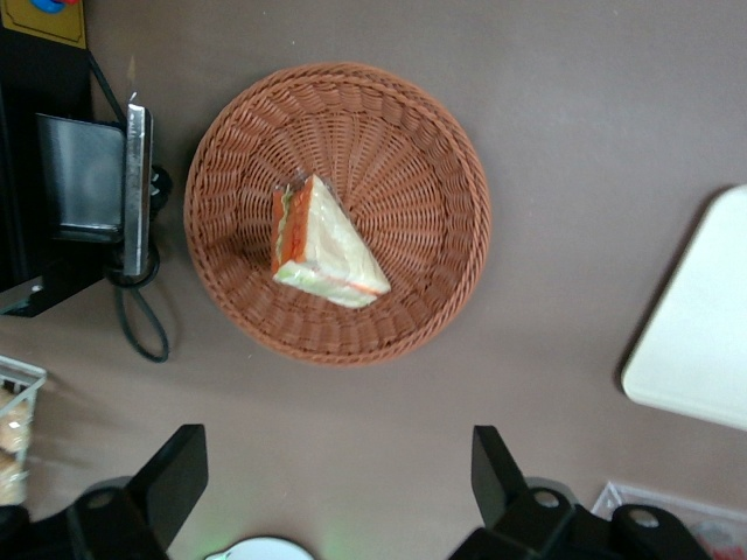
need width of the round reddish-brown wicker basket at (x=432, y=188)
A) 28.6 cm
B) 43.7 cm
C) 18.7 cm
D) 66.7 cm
A)
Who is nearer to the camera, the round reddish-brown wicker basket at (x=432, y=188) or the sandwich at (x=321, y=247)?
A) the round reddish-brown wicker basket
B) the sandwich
B)
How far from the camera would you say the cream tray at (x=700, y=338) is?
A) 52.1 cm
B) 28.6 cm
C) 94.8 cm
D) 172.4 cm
A)
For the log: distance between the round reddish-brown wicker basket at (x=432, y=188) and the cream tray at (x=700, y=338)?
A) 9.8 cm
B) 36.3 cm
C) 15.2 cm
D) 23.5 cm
B)
